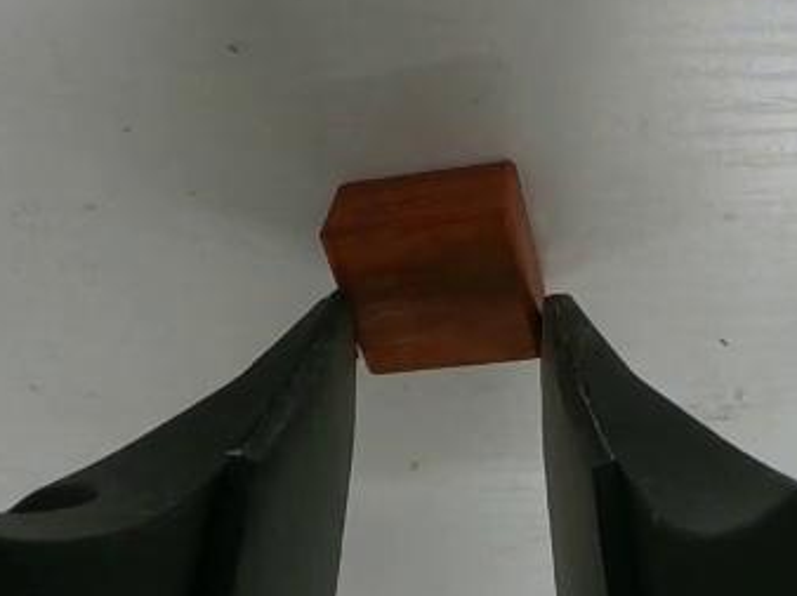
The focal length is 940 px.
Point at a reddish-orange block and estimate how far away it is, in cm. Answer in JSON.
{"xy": [427, 248], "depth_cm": 14.1}
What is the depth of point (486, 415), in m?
0.18
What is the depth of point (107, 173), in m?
0.15
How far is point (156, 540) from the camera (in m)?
0.06
